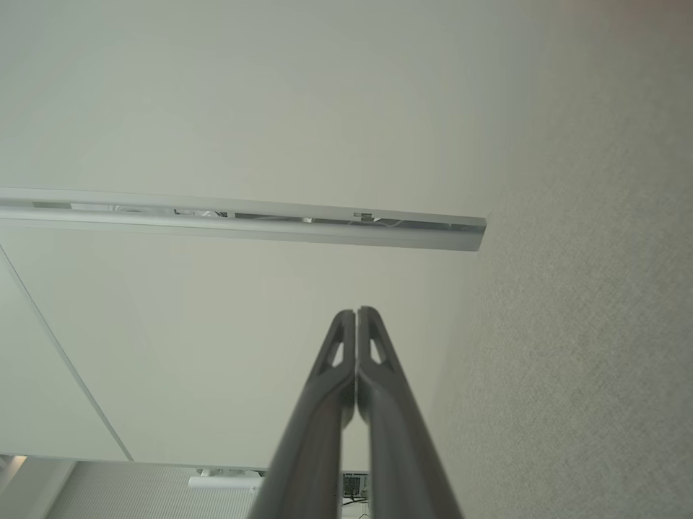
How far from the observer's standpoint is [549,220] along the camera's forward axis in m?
0.25

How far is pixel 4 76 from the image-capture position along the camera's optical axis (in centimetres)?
58.2

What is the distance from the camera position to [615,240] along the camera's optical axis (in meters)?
0.18

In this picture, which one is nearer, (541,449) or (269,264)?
(541,449)

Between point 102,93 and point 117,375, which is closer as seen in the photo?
point 102,93

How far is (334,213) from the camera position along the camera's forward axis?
27.84 inches

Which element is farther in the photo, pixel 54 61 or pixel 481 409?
pixel 54 61

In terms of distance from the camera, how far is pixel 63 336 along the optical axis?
88.9 cm

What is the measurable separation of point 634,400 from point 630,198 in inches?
3.86

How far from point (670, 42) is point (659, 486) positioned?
0.20 meters

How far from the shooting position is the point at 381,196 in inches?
27.06

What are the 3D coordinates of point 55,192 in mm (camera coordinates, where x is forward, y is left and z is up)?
(685, 559, 128)

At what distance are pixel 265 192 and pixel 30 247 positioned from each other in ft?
1.72

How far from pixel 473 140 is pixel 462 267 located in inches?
10.11

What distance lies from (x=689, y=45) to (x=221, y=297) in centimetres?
81.0

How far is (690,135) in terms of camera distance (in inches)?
5.68

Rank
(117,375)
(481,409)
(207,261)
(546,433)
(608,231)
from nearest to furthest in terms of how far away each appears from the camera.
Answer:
1. (608,231)
2. (546,433)
3. (481,409)
4. (207,261)
5. (117,375)

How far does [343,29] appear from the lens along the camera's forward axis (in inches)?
21.32

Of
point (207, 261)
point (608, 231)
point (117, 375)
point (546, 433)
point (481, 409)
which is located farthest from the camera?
point (117, 375)

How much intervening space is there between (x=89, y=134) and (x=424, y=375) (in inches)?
35.69

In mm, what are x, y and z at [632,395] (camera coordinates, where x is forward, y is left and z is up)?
(156, -133, -63)

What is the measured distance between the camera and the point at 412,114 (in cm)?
60.4

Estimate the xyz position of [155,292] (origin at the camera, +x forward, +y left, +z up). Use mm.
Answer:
(804, 435, -74)
